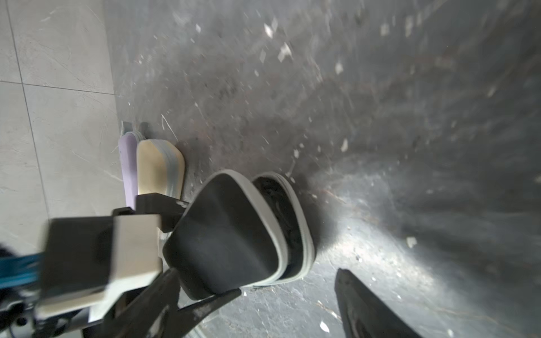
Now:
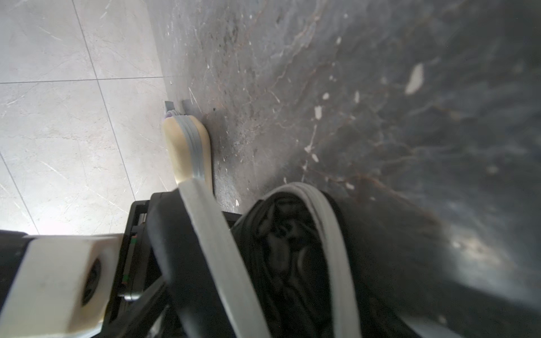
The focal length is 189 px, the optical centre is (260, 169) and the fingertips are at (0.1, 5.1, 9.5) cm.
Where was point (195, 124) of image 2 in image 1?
[173, 149]
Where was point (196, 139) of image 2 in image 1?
[174, 163]
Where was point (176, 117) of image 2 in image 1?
[153, 141]
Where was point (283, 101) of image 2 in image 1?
[271, 143]
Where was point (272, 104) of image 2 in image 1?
[262, 144]
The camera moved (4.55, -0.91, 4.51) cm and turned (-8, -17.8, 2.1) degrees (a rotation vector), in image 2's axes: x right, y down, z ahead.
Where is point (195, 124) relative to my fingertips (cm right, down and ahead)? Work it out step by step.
Same point in image 1: (173, 149)
Lens distortion: small
Corrected for the turn = (173, 149) rotated by (8, 17.8, -2.1) degrees = (235, 127)
Disparity in x = 235 - 195 = 40 px
Pixels from centre = 235 - 260 = -25 px
Depth = (focal length × move right - pixels from centre × move ahead) / disparity = (189 × 4.55 - (-25) × 4.51) / 40 = (859.95 - (-112.75)) / 40 = 972.7 / 40 = 24.3 cm
Right of the camera ≈ -8.3 cm
Down from the camera ≈ -5.4 cm
Offset = (right, down, depth) - fingertips = (-8.3, -5.4, 24.3) - (0.1, 5.1, 9.5) = (-8.4, -10.5, 14.8) cm
Between the fingers? no
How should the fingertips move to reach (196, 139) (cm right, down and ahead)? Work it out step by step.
Same point in image 1: (174, 163)
Lens distortion: small
Corrected for the turn = (174, 163) rotated by (8, 17.8, -2.1) degrees = (237, 140)
Disparity in x = 237 - 196 = 41 px
Pixels from centre = 237 - 260 = -23 px
Depth = (focal length × move right - pixels from centre × move ahead) / disparity = (189 × 4.55 - (-23) × 4.51) / 41 = (859.95 - (-103.73)) / 41 = 963.68 / 41 = 23.5 cm
Right of the camera ≈ -8.0 cm
Down from the camera ≈ -3.4 cm
Offset = (right, down, depth) - fingertips = (-8.0, -3.4, 23.5) - (0.1, 5.1, 9.5) = (-8.1, -8.5, 14.0) cm
Between the fingers? no
